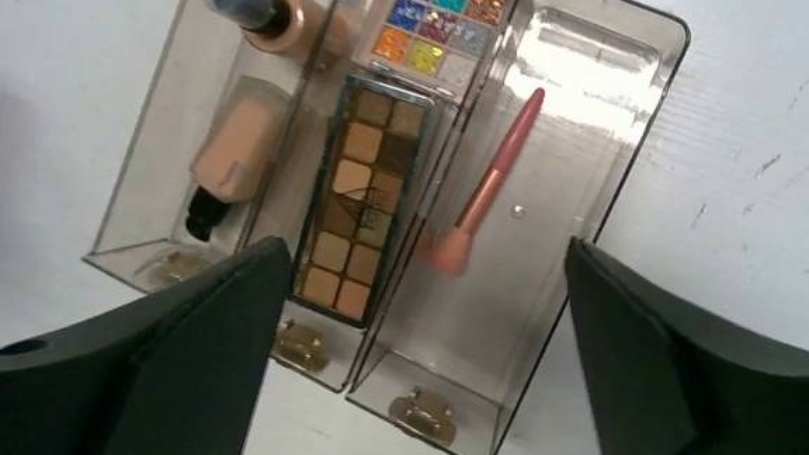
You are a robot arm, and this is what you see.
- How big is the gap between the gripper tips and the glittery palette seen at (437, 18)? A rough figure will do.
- 18 cm
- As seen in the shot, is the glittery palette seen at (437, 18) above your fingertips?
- yes
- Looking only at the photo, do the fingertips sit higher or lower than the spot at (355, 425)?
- higher
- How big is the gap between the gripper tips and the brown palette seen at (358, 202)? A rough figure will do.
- 15 cm
